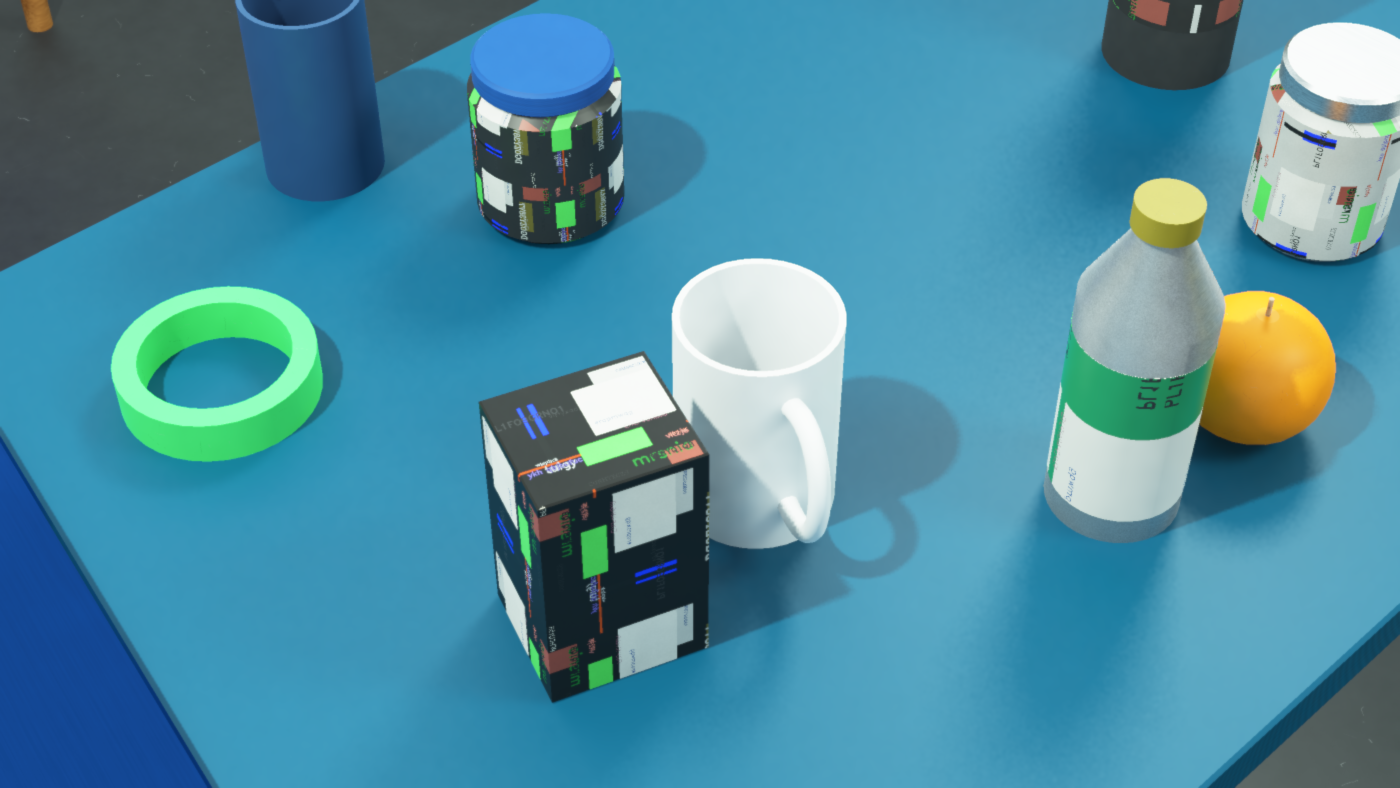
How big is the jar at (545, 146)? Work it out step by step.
Real size ≈ 12.0 cm
Edges: (542, 14), (548, 243)
Size in pixels = √((548 - 542)² + (243 - 14)²) = 229 px
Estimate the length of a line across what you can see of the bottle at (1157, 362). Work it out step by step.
Real size ≈ 6.2 cm
Edges: (1067, 347), (1210, 372)
Size in pixels = √((1210 - 1067)² + (372 - 347)²) = 145 px
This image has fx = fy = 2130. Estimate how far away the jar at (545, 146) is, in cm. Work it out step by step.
Distance = focal length · real size / size in pixels = 2130 · 12.0 / 229 = 111.6 cm
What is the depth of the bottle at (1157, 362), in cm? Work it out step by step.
Distance = focal length · real size / size in pixels = 2130 · 6.2 / 145 = 91.1 cm
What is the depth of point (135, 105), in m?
2.299
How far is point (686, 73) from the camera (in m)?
1.250
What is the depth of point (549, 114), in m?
1.077
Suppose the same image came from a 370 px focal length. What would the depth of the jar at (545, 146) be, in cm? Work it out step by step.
Distance = focal length · real size / size in pixels = 370 · 12.0 / 229 = 19.4 cm
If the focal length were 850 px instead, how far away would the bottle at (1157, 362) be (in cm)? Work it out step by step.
Distance = focal length · real size / size in pixels = 850 · 6.2 / 145 = 36.3 cm
